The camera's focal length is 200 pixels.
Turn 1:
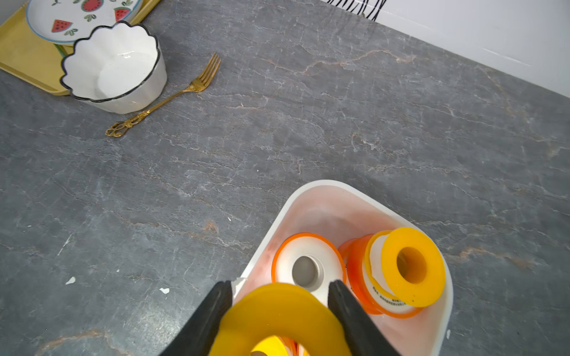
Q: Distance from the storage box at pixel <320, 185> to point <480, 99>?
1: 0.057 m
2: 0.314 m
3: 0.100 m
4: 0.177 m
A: 2
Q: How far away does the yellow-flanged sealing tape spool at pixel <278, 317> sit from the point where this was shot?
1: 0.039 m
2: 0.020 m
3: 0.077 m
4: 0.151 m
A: 3
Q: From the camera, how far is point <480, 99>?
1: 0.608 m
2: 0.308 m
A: 2
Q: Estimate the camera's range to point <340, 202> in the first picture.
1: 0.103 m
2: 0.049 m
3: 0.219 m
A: 3
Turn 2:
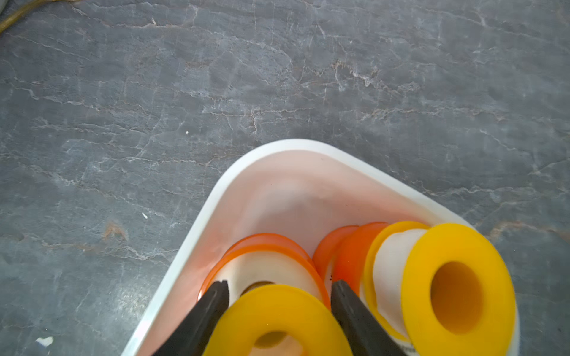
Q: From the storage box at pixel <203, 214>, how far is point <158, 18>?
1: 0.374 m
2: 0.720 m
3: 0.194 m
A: 3
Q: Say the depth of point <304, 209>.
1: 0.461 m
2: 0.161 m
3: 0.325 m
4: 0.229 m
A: 2
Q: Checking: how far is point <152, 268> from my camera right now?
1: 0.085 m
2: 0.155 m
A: 2
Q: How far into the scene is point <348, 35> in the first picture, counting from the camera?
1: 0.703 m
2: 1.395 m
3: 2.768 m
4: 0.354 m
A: 4
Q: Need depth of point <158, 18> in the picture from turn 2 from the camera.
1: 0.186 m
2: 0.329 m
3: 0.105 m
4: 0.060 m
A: 1
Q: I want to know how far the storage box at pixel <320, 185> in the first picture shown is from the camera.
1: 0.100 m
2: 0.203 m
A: 2
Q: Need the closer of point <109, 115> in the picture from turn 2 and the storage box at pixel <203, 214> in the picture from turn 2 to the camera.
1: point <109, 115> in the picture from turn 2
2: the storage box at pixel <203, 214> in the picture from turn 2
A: 2
